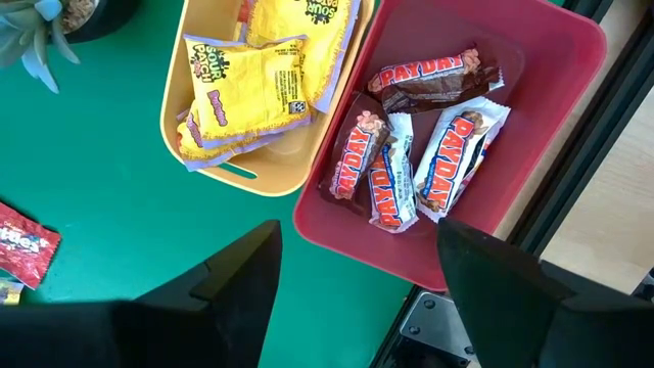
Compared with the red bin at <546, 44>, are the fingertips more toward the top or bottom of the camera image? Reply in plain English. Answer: The fingertips are closer to the bottom edge than the red bin at <546, 44>.
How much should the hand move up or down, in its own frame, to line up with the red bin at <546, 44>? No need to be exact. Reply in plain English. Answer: The gripper's vertical error to the red bin at <546, 44>, expressed in its own frame, is 7 cm up.
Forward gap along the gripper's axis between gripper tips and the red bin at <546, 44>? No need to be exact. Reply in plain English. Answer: The gripper's remaining advance to be level with the red bin at <546, 44> is 14 cm.
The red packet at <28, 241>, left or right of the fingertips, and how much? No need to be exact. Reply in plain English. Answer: Lining my fingers up with the red packet at <28, 241> takes a sideways move of 30 cm to the left.
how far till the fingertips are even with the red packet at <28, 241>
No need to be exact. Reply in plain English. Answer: Ignoring sideways offset, the red packet at <28, 241> is ahead of the fingertips along the approach axis by 18 cm.
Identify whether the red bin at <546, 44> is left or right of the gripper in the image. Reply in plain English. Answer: Compared with the jaws, the red bin at <546, 44> is off to the right.
